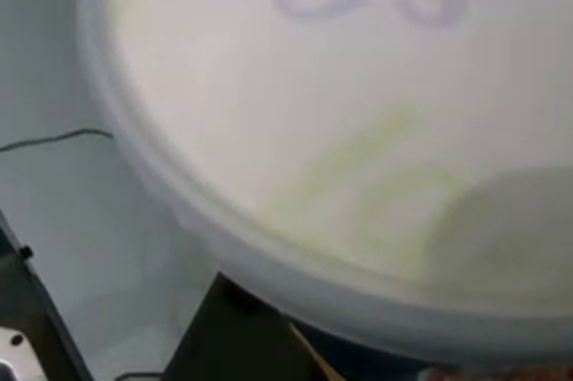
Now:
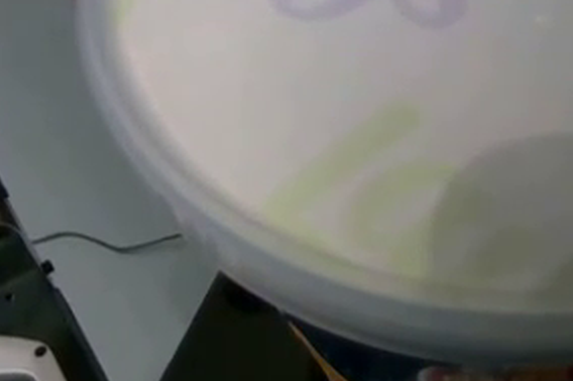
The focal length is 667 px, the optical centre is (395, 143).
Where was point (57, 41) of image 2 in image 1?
out of view
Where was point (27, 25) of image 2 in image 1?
out of view
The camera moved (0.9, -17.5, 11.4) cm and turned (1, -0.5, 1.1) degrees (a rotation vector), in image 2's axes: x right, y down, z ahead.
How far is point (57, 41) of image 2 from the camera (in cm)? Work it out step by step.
In image 1: out of view, so can't triangulate
Depth by eye: about 165.3 cm
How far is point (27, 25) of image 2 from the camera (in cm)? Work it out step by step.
In image 1: out of view, so can't triangulate
Depth by eye: about 168.9 cm
